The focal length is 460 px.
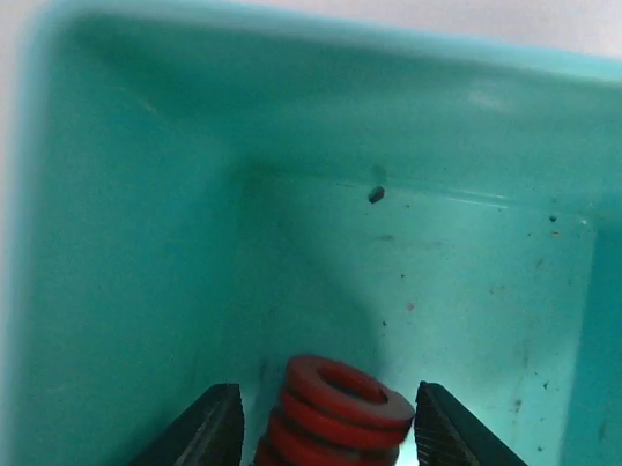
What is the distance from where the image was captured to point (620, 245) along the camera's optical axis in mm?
107

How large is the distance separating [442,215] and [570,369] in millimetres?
52

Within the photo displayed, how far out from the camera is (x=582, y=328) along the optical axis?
112 mm

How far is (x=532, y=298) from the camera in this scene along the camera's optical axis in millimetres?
112

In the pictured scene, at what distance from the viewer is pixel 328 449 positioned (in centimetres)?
8.1

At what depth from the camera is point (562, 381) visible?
11.3cm

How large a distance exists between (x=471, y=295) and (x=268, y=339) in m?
0.052

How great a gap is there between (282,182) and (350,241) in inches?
0.88

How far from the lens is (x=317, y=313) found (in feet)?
0.372

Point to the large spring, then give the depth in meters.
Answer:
[323,453], 0.081 meters

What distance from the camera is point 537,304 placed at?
0.112m

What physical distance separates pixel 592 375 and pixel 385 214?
0.065 m

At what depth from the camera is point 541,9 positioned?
0.362ft

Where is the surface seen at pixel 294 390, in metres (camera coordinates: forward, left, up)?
(0.089, 0.003, -0.031)

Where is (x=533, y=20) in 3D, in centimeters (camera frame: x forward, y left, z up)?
(11.0, -5.4, 5.2)

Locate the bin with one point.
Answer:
[126, 258]
